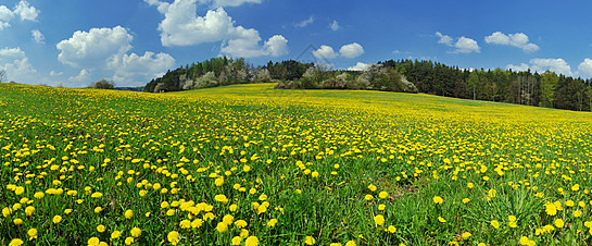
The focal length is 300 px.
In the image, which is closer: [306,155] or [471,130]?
[306,155]

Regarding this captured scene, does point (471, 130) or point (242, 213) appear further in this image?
point (471, 130)

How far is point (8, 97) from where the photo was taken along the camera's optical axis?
1549 centimetres

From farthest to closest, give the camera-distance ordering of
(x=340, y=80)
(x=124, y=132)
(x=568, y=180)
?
(x=340, y=80) → (x=124, y=132) → (x=568, y=180)

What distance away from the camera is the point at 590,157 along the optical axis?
6.83m

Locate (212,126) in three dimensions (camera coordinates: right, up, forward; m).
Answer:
(-2.52, -0.10, 8.85)

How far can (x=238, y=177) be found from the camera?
3.98 metres

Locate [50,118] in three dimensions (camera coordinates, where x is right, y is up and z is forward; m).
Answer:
(-7.88, 0.15, 9.07)

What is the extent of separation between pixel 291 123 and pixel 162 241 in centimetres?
782

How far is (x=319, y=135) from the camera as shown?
7.66 m

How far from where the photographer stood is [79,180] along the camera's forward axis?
3620mm

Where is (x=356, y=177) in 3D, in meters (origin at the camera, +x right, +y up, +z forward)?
(0.79, -0.73, 4.23)

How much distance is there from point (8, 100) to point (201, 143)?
14.7 meters

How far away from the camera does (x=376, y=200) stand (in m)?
3.79

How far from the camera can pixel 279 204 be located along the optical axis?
3.27 meters

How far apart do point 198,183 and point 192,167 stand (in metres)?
0.71

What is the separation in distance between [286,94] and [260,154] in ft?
98.6

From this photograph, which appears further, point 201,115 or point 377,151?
point 201,115

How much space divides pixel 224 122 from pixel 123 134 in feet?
12.1

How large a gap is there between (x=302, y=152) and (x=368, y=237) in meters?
2.76

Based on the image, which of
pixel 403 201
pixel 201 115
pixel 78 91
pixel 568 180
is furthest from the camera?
pixel 78 91

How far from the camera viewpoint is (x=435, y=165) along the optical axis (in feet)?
17.3

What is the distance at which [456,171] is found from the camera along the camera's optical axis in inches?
179
